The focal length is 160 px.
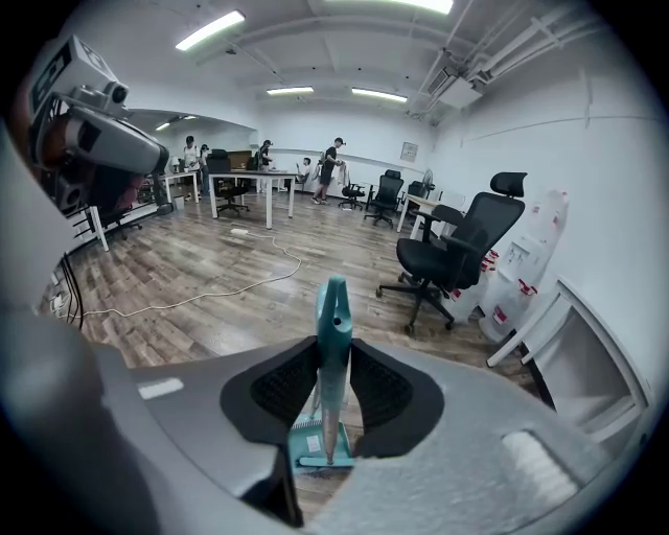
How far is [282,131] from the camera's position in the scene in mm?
4075

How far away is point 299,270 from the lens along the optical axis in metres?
1.418

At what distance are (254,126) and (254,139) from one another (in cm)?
47.0

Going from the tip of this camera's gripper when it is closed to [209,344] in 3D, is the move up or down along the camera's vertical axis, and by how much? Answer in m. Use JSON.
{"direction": "down", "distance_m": 0.398}

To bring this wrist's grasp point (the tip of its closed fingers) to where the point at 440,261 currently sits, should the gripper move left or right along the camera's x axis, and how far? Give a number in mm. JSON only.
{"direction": "right", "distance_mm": 708}

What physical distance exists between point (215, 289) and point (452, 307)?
190.2 cm

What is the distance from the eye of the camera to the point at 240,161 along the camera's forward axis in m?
4.731

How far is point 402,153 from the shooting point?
383.8cm

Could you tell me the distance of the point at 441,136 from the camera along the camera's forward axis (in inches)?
117.27

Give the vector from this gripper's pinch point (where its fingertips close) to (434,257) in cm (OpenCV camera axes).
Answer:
(69.2, -9.3, 87.2)

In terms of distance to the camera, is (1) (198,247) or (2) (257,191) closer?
(1) (198,247)

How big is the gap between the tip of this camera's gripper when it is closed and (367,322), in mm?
1015

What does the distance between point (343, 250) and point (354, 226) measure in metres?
1.069

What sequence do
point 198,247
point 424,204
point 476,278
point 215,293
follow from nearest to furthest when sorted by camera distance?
point 476,278 < point 215,293 < point 198,247 < point 424,204

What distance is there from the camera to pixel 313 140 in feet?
13.546

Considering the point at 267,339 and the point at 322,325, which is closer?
the point at 322,325

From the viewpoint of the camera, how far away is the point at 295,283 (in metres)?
1.258

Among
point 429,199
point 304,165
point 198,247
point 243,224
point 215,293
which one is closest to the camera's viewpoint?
point 215,293

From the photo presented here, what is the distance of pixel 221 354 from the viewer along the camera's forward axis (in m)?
0.657

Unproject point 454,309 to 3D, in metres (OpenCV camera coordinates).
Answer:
(1.001, 0.390, 1.107)

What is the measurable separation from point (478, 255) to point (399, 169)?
4.476m

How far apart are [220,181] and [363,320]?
291.5 centimetres

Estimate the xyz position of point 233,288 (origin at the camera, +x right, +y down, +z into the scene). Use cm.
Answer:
(-77.1, 19.5, 107.4)

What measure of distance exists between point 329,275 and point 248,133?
6181 millimetres

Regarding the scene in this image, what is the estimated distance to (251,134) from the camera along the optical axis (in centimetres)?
419.3

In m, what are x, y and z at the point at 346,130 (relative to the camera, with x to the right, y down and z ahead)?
(0.346, -3.919, 3.803)

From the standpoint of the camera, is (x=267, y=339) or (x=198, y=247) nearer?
(x=267, y=339)
